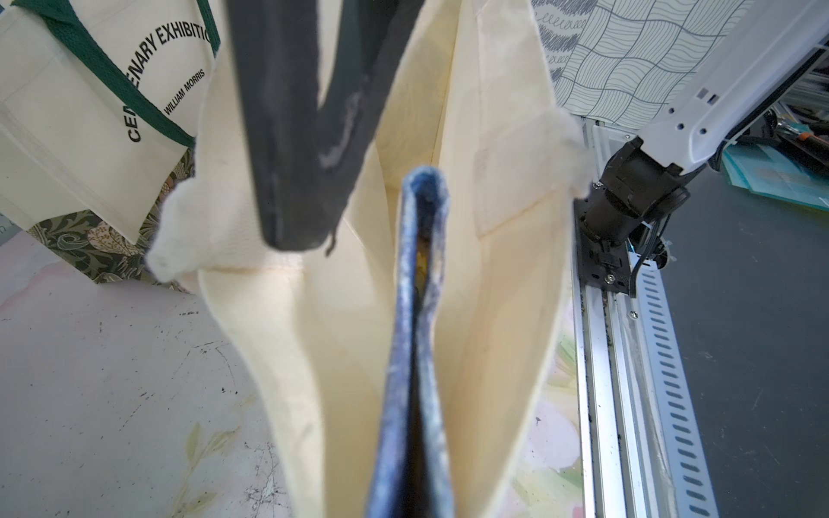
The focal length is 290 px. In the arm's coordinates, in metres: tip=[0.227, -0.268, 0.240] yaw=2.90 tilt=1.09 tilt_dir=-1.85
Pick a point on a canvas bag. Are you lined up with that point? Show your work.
Canvas bag: pixel (87, 157)
Going straight down, the gripper lands at: (393, 455)
Gap right in the image ≈ -0.245 m
Gap up in the image ≈ 0.174 m
Image right, in the arm's axes = (cos(yaw), sin(yaw)) = (cos(2.90), sin(2.90)) = (-0.971, 0.239)
Image up, in the arm's axes = (-sin(yaw), cos(yaw)) = (-0.239, -0.971)
Move = gap right × image right + gap up × image up = -0.245 × (-0.971, 0.239) + 0.174 × (-0.239, -0.971) = (0.196, -0.228) m
Goal = tip + move = (0.227, -0.268) + (0.196, -0.228) = (0.423, -0.496) m
Distance to move = √(0.196² + (-0.228)²) = 0.301 m
Lined up (within 0.02 m)? 0.301 ≥ 0.02, so no
